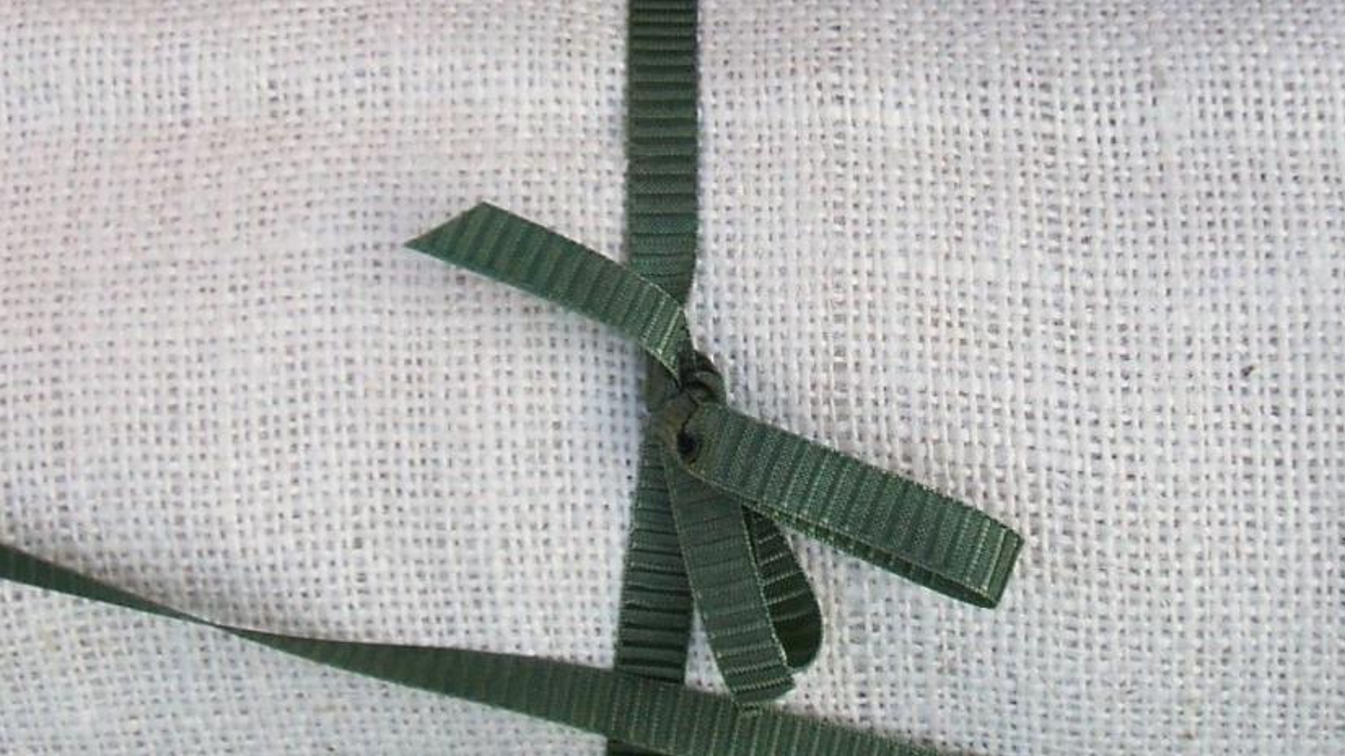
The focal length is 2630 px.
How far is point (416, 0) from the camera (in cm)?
34.4
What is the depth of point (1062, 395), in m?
0.328
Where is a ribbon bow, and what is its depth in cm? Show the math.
Position in the image: (741, 470)
Endpoints: (463, 215), (995, 602)
Apparent span = sqrt((995 - 463)**2 + (602 - 215)**2) = 658 px
Real span ~ 8.1 cm
Distance = focal length * real span / apparent span = 2630 * 8.1 / 658 = 32.4 cm
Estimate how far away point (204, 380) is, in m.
0.331
